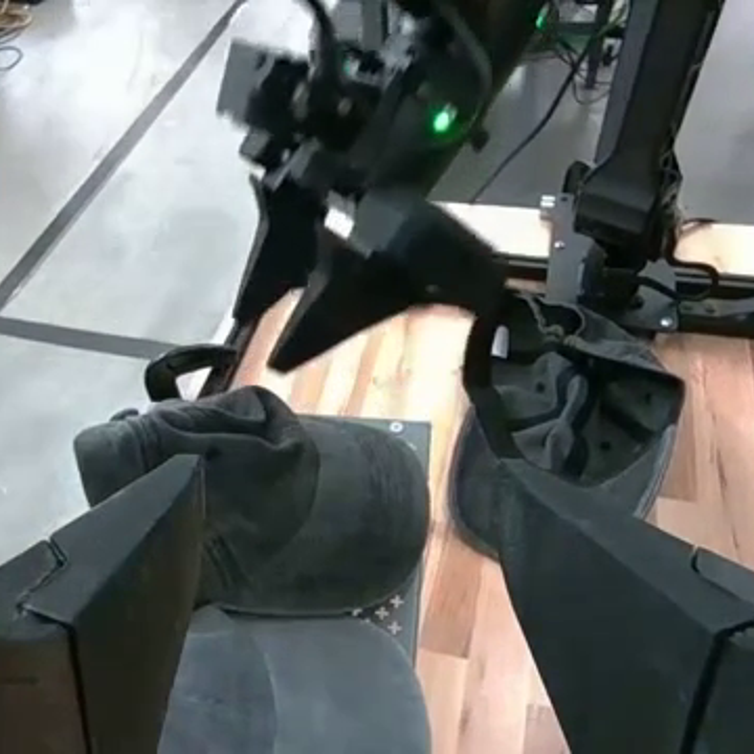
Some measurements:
If the end effector should aim straight at the grey hat @ x=294, y=688, what in-plane move is needed? A rough figure will do.

left 1 centimetre / down 20 centimetres

Still short of the grey hat @ x=294, y=688 after the jaws advance 30 centimetres straight ahead? (yes/no)

no

